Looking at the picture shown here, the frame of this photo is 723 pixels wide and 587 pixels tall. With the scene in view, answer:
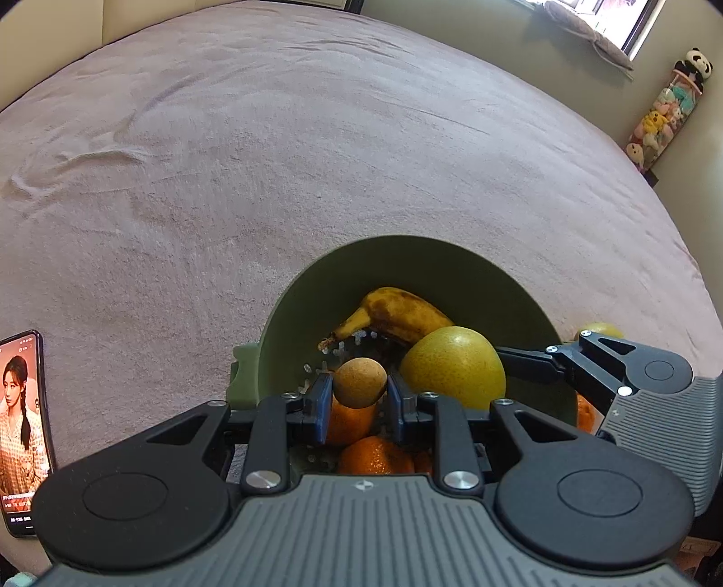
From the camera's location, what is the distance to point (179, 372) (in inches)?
8.14

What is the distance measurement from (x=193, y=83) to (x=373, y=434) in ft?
1.927

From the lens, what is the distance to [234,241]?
0.277 metres

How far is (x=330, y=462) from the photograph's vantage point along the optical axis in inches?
7.41

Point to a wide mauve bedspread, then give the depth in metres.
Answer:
(316, 149), 0.385 metres

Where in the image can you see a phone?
[21, 429]

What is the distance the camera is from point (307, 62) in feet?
1.888

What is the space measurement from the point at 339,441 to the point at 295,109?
45.5 cm

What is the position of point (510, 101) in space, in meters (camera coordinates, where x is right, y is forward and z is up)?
(0.430, 0.794, 0.587)

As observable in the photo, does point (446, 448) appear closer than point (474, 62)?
Yes

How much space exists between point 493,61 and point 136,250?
2296mm

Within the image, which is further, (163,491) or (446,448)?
(446,448)

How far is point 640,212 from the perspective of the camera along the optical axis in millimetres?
684

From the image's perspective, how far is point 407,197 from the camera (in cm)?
37.7

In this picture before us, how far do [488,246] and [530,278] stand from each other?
0.063 metres

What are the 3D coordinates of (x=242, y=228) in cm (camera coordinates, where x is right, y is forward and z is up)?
(-10.9, 28.8, 6.6)

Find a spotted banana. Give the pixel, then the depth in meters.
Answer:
(398, 314), 0.233 meters

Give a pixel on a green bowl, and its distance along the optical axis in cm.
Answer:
(457, 266), 23.8 cm

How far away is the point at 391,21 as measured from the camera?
156.5 centimetres

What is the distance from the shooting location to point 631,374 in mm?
130

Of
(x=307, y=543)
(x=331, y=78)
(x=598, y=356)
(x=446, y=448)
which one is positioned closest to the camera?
(x=307, y=543)

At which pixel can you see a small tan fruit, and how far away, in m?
[360, 380], 0.145 m
